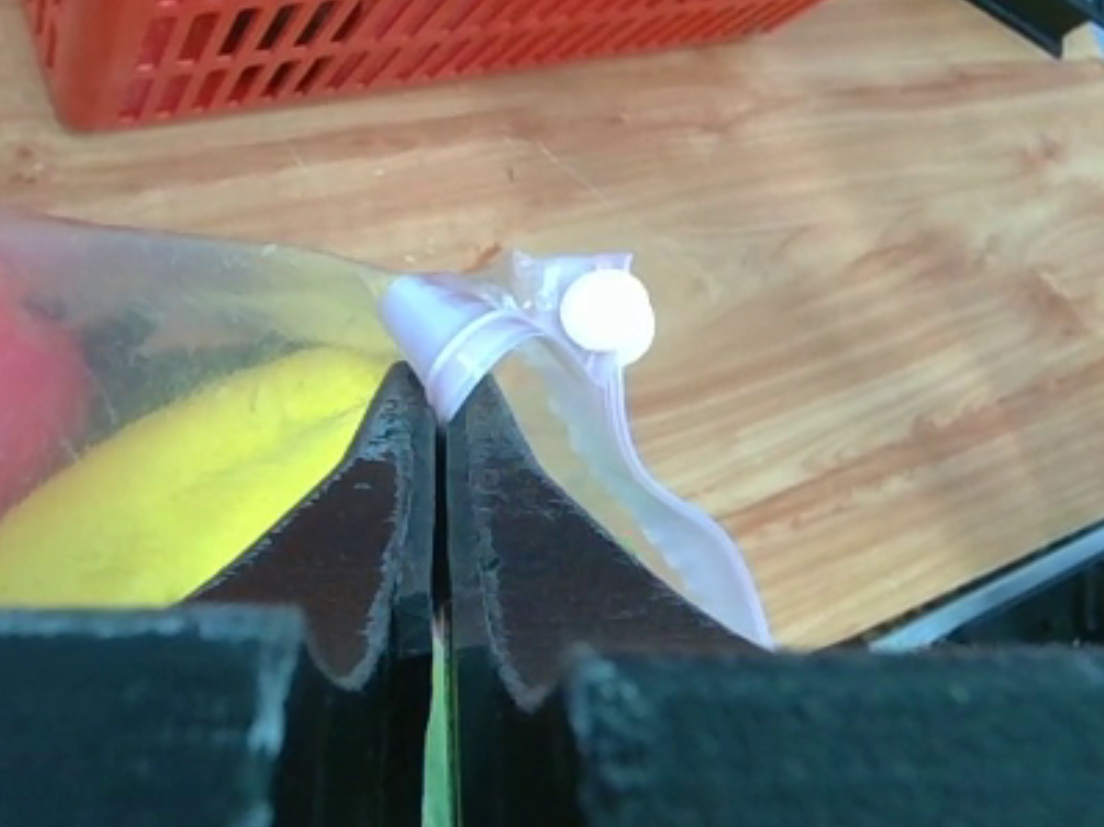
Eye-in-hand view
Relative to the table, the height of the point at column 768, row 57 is 0 millimeters.
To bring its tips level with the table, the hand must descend 300 millimeters.
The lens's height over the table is 432 millimeters.
